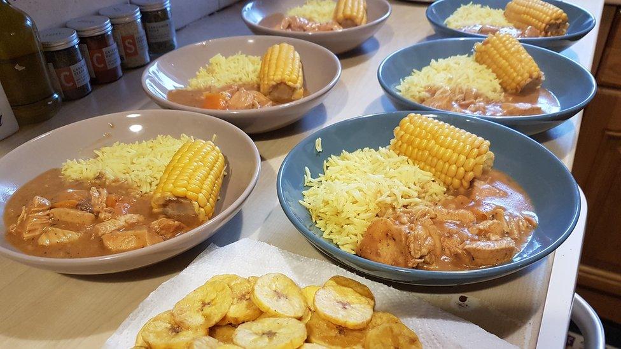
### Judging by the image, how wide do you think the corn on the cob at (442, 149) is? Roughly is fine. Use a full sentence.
Side to side, the width of the corn on the cob at (442, 149) is about 4 cm.

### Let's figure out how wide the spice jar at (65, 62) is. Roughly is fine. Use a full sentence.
The spice jar at (65, 62) has a width of 4 cm.

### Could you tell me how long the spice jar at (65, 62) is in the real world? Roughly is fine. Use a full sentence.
In the real world, the longest dimension of the spice jar at (65, 62) is about 8 cm.

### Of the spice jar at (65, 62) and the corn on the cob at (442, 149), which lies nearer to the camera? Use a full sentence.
Between the corn on the cob at (442, 149) and the spice jar at (65, 62), the nearer to the camera turns out to be the corn on the cob.

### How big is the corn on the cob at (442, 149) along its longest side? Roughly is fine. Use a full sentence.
In the real world, the longest dimension of the corn on the cob at (442, 149) is about 9 cm.

